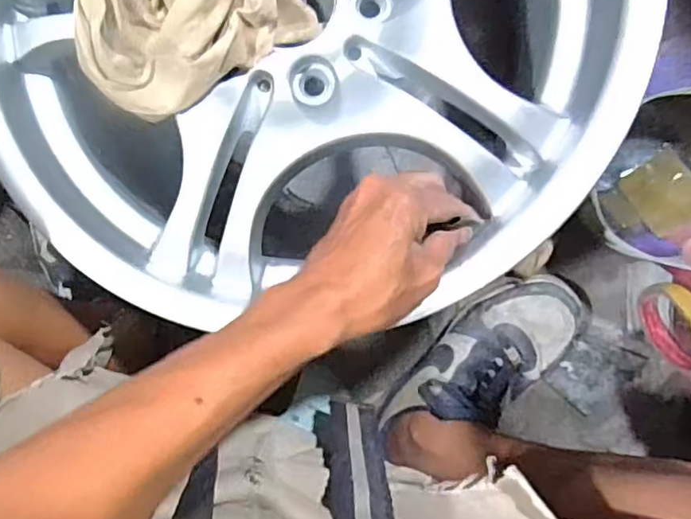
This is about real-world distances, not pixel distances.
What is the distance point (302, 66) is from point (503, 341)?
33.0cm

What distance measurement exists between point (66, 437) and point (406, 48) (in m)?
0.32

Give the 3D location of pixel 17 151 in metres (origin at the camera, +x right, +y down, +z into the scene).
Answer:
(-0.230, -0.075, 0.377)

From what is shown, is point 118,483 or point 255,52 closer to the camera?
point 118,483

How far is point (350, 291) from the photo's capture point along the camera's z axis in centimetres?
32.5

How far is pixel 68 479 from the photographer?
24.8 cm

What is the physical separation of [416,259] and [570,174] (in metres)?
0.12

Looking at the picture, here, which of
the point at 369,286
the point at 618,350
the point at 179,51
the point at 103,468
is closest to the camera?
the point at 103,468

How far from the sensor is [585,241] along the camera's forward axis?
607 mm

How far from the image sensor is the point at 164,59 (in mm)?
368

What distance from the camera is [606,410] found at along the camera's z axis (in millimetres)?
669

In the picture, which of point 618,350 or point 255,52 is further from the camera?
point 618,350

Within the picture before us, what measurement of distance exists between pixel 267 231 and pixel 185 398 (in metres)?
0.34

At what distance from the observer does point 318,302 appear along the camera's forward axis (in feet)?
1.05

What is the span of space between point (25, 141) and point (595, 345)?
576 mm

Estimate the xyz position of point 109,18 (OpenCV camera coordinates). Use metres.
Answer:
(-0.154, -0.158, 0.352)

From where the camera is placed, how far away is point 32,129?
39.8cm

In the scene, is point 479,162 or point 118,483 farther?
point 479,162

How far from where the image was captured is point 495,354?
1.918 ft

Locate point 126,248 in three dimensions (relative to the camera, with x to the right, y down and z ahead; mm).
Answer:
(-161, -8, 410)

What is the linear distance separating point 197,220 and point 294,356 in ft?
0.47

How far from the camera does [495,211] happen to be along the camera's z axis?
413mm

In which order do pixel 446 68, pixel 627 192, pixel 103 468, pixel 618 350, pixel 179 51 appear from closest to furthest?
pixel 103 468
pixel 179 51
pixel 446 68
pixel 627 192
pixel 618 350
